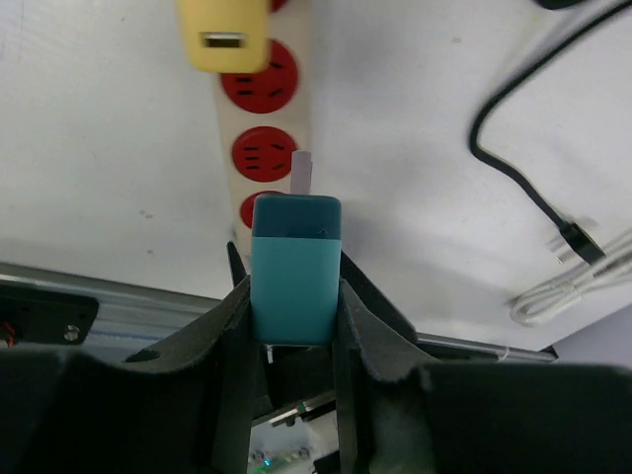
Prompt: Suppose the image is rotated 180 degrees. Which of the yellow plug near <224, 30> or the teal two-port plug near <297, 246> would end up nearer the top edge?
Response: the teal two-port plug

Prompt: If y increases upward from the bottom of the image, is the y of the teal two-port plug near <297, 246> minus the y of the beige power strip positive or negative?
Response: negative

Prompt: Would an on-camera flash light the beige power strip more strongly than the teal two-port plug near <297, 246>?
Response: no

